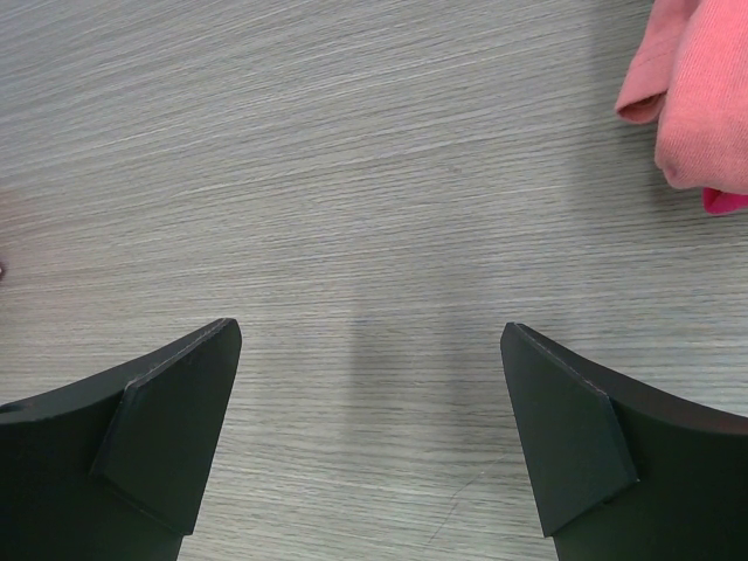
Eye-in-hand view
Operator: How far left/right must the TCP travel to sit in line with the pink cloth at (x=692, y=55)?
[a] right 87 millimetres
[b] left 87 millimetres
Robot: [a]
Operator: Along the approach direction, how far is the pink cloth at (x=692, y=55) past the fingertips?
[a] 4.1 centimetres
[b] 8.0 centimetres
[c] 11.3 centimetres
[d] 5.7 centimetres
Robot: [a]
